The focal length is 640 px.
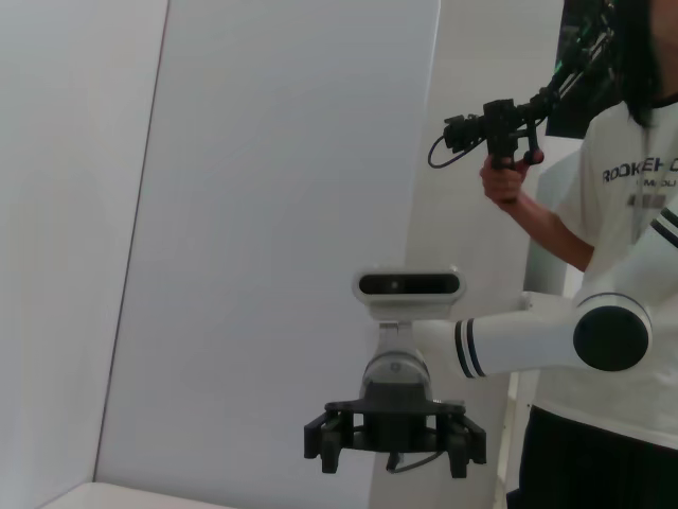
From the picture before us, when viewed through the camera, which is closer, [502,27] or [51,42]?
[51,42]

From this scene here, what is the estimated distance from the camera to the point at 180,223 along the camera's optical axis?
926mm

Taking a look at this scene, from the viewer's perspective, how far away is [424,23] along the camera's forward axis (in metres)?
0.940

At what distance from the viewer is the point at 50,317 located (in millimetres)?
745

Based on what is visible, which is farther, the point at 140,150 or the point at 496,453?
the point at 496,453

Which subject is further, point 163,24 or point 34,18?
point 163,24

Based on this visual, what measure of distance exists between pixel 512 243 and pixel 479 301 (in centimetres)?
20.6

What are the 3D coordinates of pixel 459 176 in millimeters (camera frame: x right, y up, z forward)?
(393, 251, 2002)

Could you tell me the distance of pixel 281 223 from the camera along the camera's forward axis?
92.0cm

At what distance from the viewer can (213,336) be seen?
90.9 cm

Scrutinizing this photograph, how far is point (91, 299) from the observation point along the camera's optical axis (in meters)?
0.834

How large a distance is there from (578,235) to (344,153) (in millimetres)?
526

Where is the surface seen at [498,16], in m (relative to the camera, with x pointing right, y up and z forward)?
(0.521, 0.757, 2.043)

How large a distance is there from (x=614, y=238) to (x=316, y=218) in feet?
1.735

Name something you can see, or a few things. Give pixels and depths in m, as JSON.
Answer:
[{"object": "person", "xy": [625, 191], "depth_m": 1.089}]

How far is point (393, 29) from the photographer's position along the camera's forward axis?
93.8 cm

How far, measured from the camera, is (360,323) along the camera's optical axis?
90.8 centimetres

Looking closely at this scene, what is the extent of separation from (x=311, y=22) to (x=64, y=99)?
38.1cm
